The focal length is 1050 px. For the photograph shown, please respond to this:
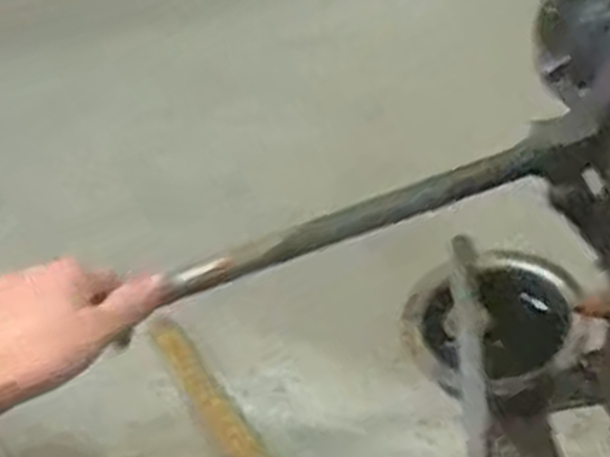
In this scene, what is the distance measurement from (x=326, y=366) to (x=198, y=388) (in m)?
0.209

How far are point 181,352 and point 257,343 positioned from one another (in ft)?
0.408

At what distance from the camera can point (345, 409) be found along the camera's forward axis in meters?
1.685

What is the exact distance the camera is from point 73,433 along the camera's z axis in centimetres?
167.1

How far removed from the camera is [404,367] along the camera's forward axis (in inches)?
66.41

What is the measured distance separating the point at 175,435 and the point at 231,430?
3.40 inches

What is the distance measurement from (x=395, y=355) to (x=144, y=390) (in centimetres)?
40.7

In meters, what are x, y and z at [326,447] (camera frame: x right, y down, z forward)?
(0.034, 0.349, 1.656)

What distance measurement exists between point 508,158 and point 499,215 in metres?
1.057

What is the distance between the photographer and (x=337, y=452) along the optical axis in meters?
1.649

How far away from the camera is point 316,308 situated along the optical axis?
1747mm

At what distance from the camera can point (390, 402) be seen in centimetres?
167.5

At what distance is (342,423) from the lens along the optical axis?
5.504 feet

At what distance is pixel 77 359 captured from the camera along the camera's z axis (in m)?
0.570

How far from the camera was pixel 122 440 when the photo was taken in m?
1.671

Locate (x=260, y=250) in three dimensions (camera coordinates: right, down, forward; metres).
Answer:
(-0.025, 0.013, 0.618)

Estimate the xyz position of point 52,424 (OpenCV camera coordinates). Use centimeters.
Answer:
(-38.8, 30.7, 166.7)
